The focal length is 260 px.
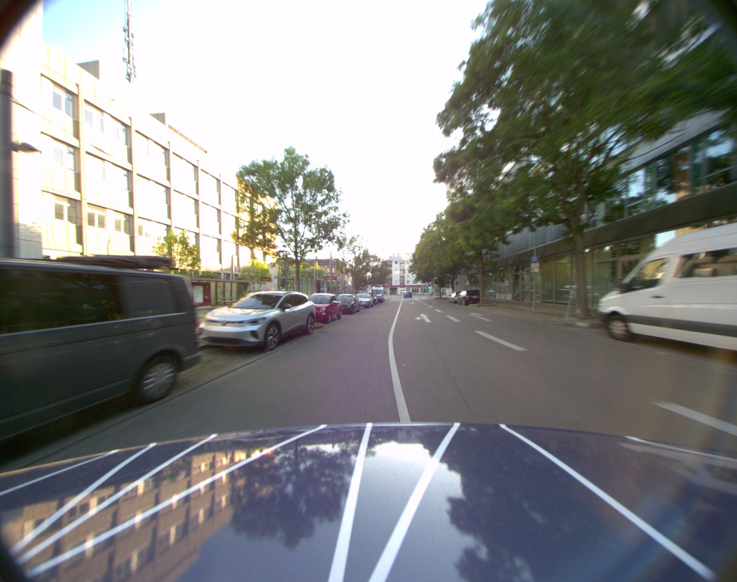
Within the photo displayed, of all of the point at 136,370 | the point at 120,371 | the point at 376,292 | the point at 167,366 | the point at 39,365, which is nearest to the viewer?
the point at 39,365

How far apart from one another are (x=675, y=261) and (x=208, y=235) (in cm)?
4489

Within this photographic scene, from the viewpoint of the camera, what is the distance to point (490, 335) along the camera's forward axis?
9.13 metres

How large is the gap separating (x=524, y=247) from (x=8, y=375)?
2731 centimetres

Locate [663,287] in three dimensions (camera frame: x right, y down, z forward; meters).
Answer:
(6.38, -0.13, 5.62)

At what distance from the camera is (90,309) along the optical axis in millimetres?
3087

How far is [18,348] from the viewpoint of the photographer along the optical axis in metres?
2.40

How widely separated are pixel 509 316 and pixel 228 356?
14061mm

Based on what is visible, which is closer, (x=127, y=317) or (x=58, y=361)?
(x=58, y=361)

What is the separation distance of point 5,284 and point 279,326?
207 inches

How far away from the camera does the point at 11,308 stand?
237 centimetres

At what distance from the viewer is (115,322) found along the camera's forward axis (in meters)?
3.22

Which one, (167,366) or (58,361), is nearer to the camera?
(58,361)

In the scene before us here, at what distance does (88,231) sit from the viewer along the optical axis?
76.6 ft

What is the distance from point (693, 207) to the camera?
26.7ft

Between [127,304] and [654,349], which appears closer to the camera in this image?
[127,304]

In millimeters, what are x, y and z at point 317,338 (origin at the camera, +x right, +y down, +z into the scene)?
(-1990, 1670, 9819)

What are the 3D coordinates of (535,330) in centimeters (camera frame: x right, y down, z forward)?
(628, 137, 979)

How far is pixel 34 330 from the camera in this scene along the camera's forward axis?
2.60m

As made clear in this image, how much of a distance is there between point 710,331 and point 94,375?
958 cm

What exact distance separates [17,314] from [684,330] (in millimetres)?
10136

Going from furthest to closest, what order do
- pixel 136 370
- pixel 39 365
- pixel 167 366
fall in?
pixel 167 366 → pixel 136 370 → pixel 39 365

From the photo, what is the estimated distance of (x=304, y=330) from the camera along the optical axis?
30.4 ft
